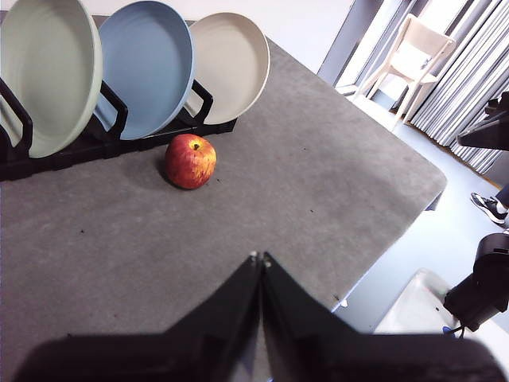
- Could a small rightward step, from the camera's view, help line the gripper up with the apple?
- no
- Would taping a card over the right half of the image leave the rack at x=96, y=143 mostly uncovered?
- yes
